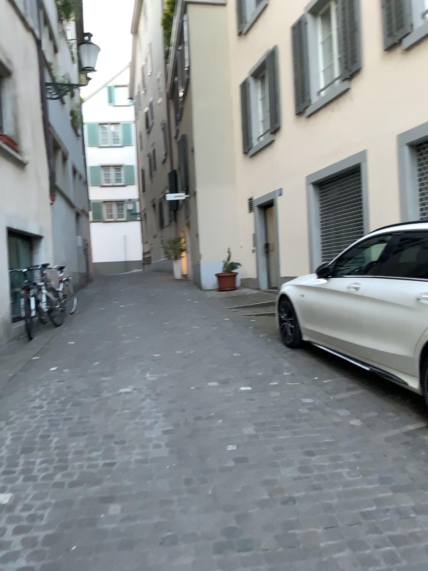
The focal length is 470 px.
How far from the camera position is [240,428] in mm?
3398

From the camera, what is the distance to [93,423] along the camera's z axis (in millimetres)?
3514

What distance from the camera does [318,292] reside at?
4848mm

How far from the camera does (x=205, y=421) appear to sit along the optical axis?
3.53 meters

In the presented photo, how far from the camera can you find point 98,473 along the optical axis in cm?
279

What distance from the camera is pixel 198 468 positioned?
9.27 ft

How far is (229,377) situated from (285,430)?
4.41 ft

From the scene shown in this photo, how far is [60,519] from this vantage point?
234 centimetres

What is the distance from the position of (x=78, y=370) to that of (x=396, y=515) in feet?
11.5

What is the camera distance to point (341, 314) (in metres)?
4.42

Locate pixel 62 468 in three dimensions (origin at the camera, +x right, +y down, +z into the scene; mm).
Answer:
(-907, 1138, 2855)

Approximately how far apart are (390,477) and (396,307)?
54.0 inches

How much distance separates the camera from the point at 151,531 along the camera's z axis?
224 centimetres

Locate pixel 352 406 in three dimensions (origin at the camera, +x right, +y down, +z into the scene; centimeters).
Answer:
(110, 100, 374)

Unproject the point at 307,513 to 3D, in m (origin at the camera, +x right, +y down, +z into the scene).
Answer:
(0.47, 1.16, 2.36)

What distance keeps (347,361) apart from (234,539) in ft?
8.60

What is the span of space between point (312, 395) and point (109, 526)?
2.22 m
